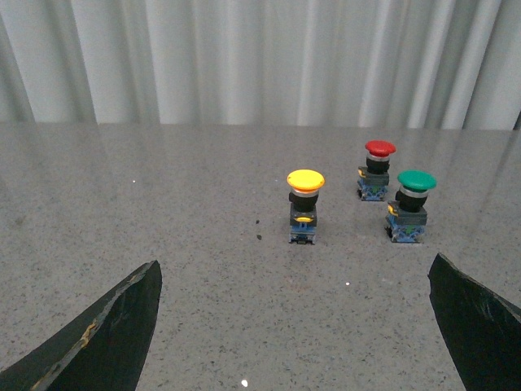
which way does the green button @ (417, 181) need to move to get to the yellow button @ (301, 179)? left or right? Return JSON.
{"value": "left"}
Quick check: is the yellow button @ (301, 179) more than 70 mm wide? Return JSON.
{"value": false}
